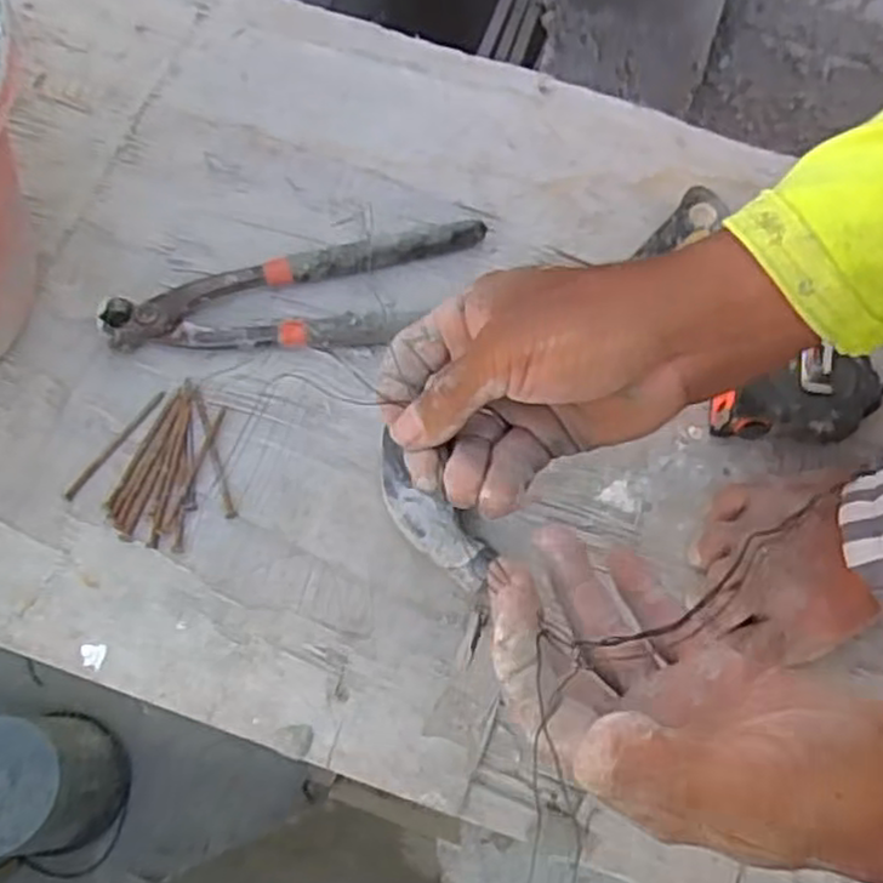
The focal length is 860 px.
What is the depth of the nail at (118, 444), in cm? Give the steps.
Opposite edges: (163, 391), (64, 500)
True size ≈ 7.8 cm
Size in pixels = sqrt((163 - 64)^2 + (500 - 391)^2) = 147 px
Distance from the camera = focal length * true size / size in pixels = 860 * 7.8 / 147 = 45.6 cm
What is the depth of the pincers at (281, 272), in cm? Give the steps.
Opposite edges: (98, 313), (484, 237)
True size ≈ 22.2 cm
Size in pixels = sqrt((484 - 98)^2 + (313 - 237)^2) = 393 px
Distance from the camera = focal length * true size / size in pixels = 860 * 22.2 / 393 = 48.6 cm
